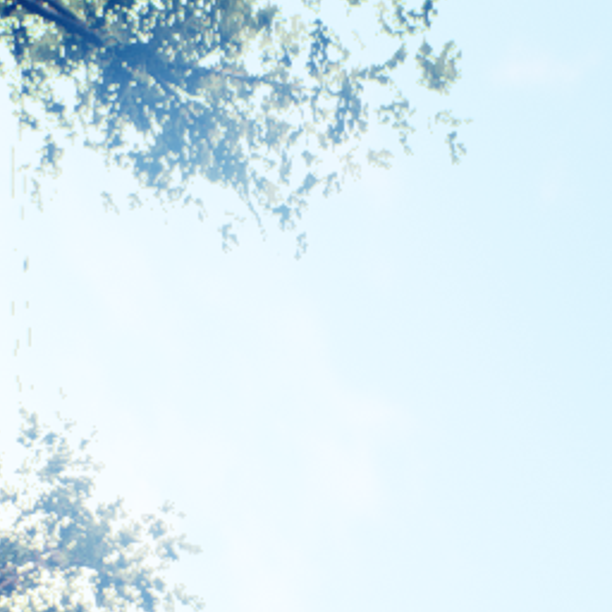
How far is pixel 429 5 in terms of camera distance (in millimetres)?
20342

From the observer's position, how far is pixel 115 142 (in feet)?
79.6

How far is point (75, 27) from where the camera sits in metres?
23.1

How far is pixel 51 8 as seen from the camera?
23.7m

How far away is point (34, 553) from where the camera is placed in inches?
1854

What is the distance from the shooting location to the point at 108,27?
24.9 m
